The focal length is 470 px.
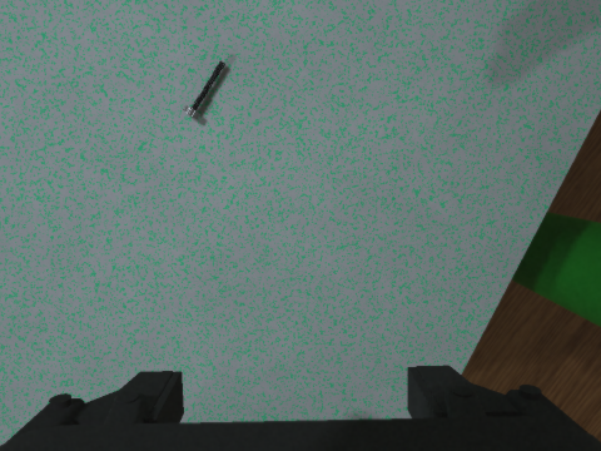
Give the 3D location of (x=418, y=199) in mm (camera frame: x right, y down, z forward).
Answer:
(68, -15, 271)

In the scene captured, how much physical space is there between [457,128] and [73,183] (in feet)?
0.71

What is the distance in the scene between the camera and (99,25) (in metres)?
0.25

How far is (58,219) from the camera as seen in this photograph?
0.26m

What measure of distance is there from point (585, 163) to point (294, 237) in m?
1.04

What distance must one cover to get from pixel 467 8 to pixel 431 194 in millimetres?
102

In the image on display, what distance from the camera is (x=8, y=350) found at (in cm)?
27.2

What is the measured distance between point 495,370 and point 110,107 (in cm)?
112.4

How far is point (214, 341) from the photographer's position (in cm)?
27.8

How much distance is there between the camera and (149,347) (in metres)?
0.28

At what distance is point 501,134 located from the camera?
0.880 ft

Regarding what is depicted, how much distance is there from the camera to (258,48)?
25.5 cm

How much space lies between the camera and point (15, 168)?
258 millimetres

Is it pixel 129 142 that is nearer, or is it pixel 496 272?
pixel 129 142

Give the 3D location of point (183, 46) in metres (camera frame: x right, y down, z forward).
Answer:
(-0.063, -0.096, 0.253)
